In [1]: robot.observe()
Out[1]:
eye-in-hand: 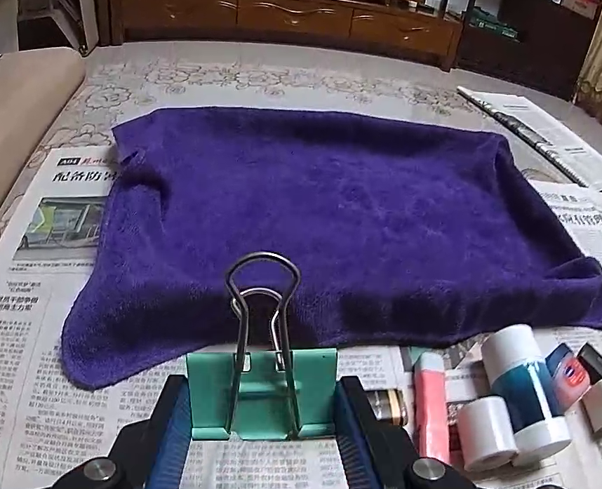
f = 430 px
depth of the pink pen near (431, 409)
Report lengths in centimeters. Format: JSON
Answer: {"answer_cm": 20.5}
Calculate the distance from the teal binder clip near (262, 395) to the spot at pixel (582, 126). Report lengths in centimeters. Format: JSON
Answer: {"answer_cm": 270.6}
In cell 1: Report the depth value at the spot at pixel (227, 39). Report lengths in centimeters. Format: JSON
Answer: {"answer_cm": 194.1}
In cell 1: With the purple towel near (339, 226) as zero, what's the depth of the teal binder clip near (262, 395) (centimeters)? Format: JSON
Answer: {"answer_cm": -20.2}
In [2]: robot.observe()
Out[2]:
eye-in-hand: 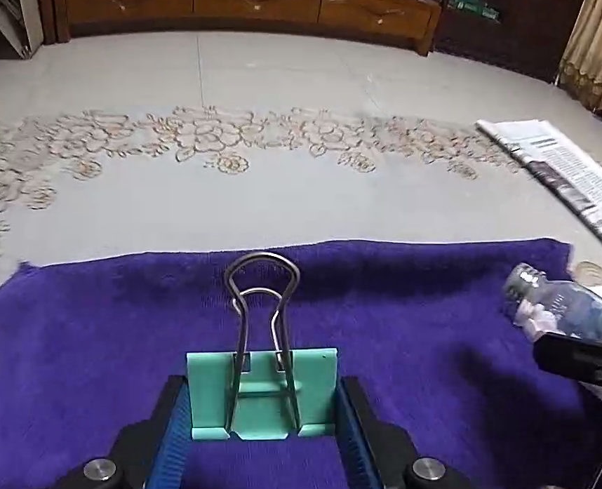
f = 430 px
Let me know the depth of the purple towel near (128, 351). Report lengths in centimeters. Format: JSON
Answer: {"answer_cm": 19.3}
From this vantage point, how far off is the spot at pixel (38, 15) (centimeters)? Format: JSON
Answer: {"answer_cm": 140.6}
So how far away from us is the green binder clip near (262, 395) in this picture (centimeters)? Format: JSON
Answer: {"answer_cm": 11.0}
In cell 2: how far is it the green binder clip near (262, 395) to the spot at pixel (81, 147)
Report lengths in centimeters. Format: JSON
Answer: {"answer_cm": 30.3}
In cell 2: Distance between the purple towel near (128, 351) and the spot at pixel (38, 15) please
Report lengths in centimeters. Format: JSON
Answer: {"answer_cm": 190.1}
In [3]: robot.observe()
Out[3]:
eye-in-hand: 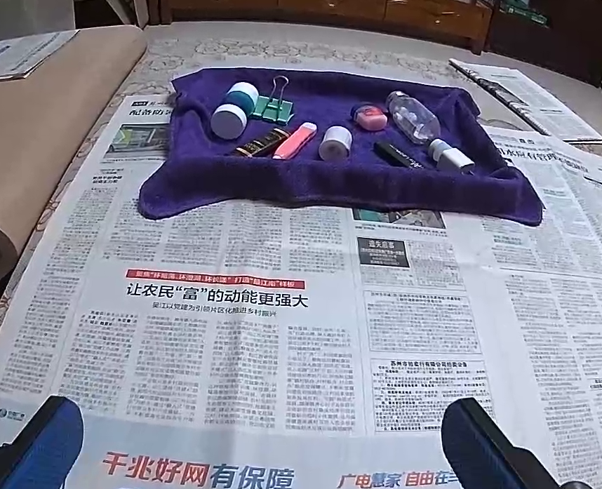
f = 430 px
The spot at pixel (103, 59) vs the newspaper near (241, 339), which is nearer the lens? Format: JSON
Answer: {"answer": "newspaper near (241, 339)"}
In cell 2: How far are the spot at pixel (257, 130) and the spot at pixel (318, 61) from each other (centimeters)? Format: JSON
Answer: {"answer_cm": 144.6}
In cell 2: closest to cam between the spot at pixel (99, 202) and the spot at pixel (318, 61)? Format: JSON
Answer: {"answer": "spot at pixel (99, 202)"}
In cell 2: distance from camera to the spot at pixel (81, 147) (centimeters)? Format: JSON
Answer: {"answer_cm": 32.5}
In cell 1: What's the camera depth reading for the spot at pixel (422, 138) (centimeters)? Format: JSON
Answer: {"answer_cm": 40.0}
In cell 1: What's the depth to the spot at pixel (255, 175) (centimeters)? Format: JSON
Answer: {"answer_cm": 34.3}
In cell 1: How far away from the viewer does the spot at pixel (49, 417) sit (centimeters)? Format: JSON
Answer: {"answer_cm": 17.6}
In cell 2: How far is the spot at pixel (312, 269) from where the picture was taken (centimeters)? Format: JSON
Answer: {"answer_cm": 22.8}
